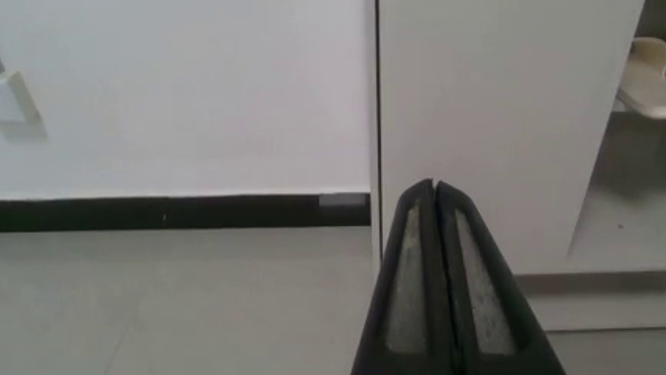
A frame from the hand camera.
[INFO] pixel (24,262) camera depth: 93 cm.
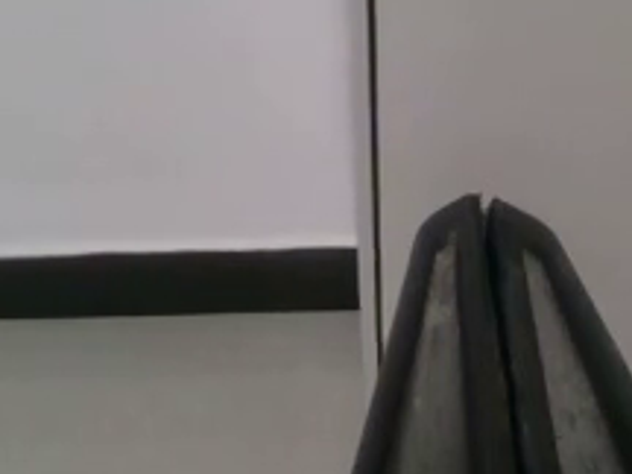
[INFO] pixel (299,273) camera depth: 87 cm.
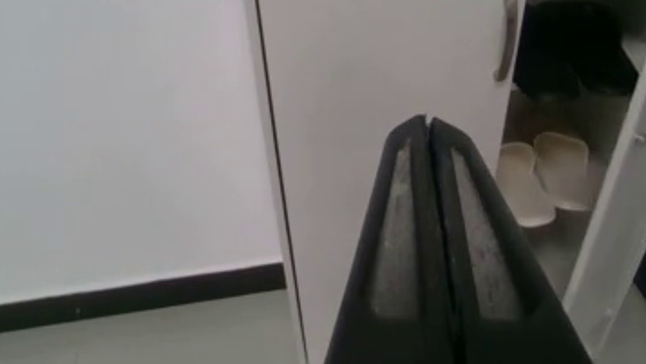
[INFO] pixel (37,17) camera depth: 74 cm.
